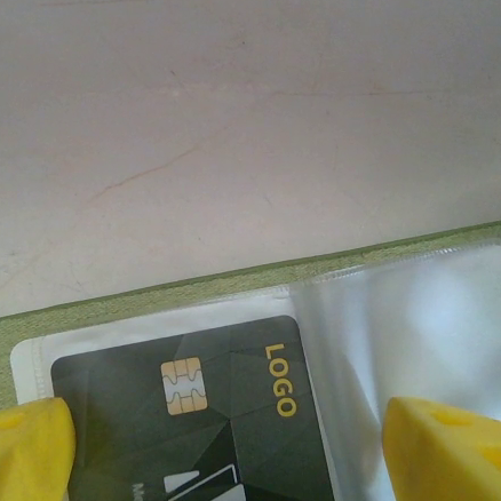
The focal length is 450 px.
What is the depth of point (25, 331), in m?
0.10
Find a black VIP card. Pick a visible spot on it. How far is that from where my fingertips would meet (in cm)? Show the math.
Where the fingertips would meet: pixel (226, 421), depth ≈ 9.4 cm
Black VIP card: pixel (197, 423), depth ≈ 9.9 cm
Ahead = object depth - fingertip depth = 9.9 - 9.4 = 0.5 cm
Right of the fingertips ≈ -0.6 cm
Down from the fingertips ≈ 0.2 cm
Straight-line distance = √(ahead² + right² + down²) = √(0.5² + (-0.6)² + 0.2²) = 0.8 cm
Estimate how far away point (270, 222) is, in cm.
11.0
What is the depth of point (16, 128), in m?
0.10
